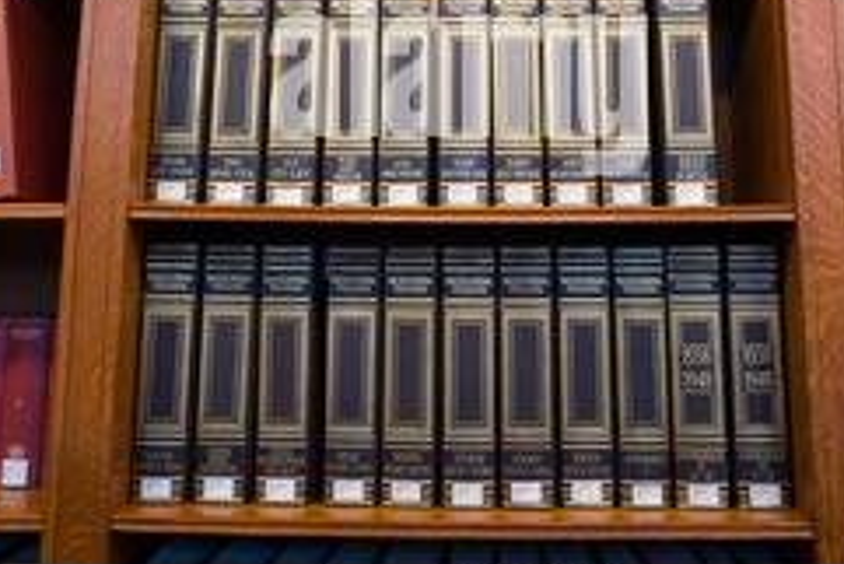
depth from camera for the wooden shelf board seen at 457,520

1.15 meters.

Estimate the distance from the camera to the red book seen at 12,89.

1.27 meters.

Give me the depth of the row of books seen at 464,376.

1.20 meters.

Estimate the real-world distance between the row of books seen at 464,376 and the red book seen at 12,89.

0.60 meters.

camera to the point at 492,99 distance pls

1.25 meters.

